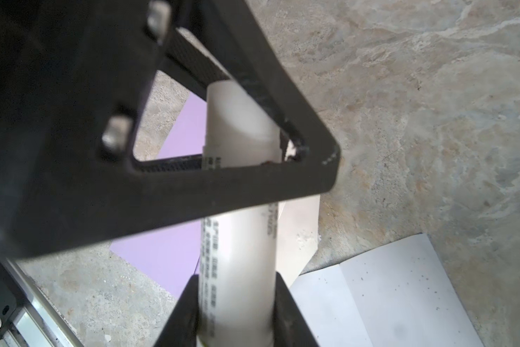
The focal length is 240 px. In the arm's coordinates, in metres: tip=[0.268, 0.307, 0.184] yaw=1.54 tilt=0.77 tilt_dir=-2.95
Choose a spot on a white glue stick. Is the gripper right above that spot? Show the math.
White glue stick: pixel (238, 252)
Going straight down, the gripper lands at: (227, 287)
Gap right in the picture ≈ 0.010 m
Gap up in the picture ≈ 0.015 m
Picture right, in the arm's axes = (cos(yaw), sin(yaw)) = (cos(1.54), sin(1.54)) = (0.031, 1.000)
Picture up, in the arm's axes = (-sin(yaw), cos(yaw)) = (-1.000, 0.031)
Move = gap right · picture right + gap up · picture up = 0.010 · (0.031, 1.000) + 0.015 · (-1.000, 0.031) = (-0.015, 0.010) m
Goal = tip + move = (0.268, 0.307) + (-0.015, 0.010) = (0.253, 0.317) m
Length of the move = √((-0.015)² + 0.010²) = 0.018 m
Lined up (within 0.02 m)? 0.018 < 0.02, so yes
